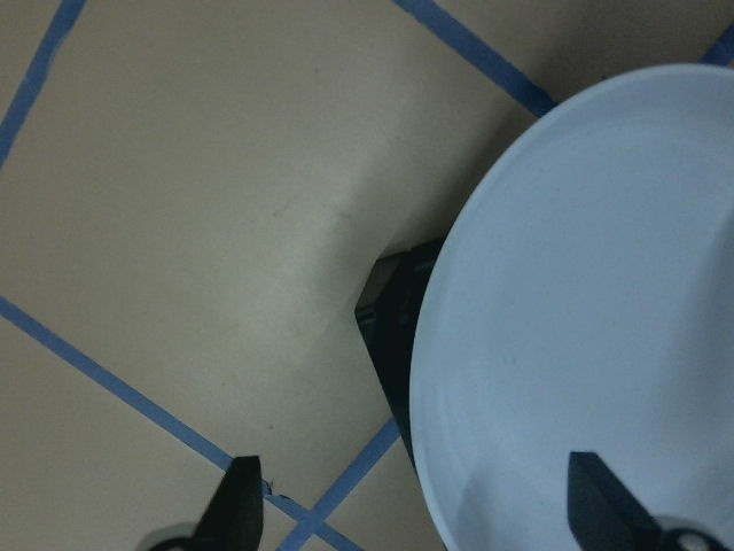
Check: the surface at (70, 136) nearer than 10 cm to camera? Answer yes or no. no
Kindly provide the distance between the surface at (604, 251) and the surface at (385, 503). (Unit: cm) about 17.3 cm
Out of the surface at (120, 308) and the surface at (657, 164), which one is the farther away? the surface at (120, 308)
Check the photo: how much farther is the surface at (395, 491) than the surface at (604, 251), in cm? about 8.2 cm
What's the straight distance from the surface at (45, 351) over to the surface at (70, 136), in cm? about 11.3 cm
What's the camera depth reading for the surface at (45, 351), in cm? about 27.6 cm
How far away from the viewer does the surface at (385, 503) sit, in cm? about 28.1 cm
